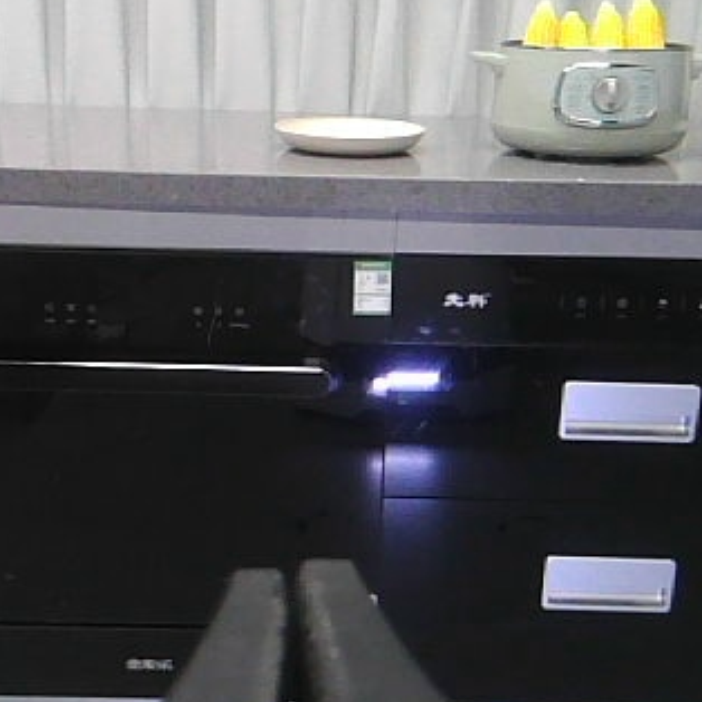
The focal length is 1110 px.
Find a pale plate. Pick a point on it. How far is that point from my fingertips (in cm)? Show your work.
Where the fingertips would meet: at (282, 641), depth ≈ 12.0 cm
Pale plate: at (325, 141), depth ≈ 134.2 cm
Ahead = object depth − fingertip depth = 134.2 − 12.0 = 122.2 cm
Right of the fingertips ≈ 5.4 cm
Down from the fingertips ≈ -29.8 cm
Straight-line distance = √(ahead² + right² + down²) = √(122.2² + 5.4² + (-29.8)²) = 125.9 cm
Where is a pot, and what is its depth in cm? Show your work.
Position in the image: (564, 101)
Edge pixels: (496, 98), (688, 103)
Apparent span = √((688 − 496)² + (103 − 98)²) = 192 px
True span ≈ 22.4 cm
Depth = focal length × true span / apparent span = 1110 × 22.4 / 192 = 129.5 cm
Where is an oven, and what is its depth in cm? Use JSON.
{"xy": [584, 466], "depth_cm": 133.9}
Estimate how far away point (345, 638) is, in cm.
9.8
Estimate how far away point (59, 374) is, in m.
1.301
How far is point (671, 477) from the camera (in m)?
1.341
